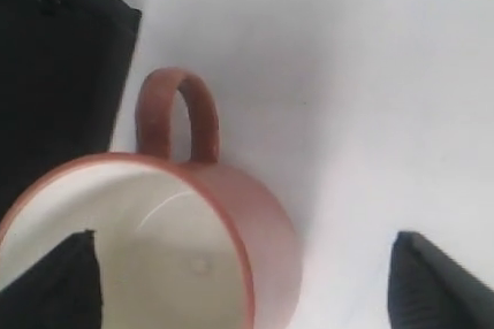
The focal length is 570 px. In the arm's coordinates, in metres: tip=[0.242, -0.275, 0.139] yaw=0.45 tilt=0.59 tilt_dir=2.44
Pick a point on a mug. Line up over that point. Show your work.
Mug: at (267, 240)
Where the gripper would land: (316, 249)
Offset right in the image ≈ -0.008 m
Offset up in the image ≈ 0.004 m
Image right, in the arm's axes = (cos(yaw), sin(yaw)) = (cos(0.45), sin(0.45)) = (0.900, 0.435)
Image up, in the arm's axes = (-sin(yaw), cos(yaw)) = (-0.435, 0.900)
Move = offset right * image right + offset up * image up = -0.008 * (0.900, 0.435) + 0.004 * (-0.435, 0.900) = (-0.009, 0.000) m
Target = tip + move = (0.242, -0.275) + (-0.009, 0.000) = (0.233, -0.275) m
Length of the move = sqrt((-0.009)^2 + 0.000^2) = 0.009 m
Lined up before moving (within 0.02 m)? 0.009 < 0.02, so yes
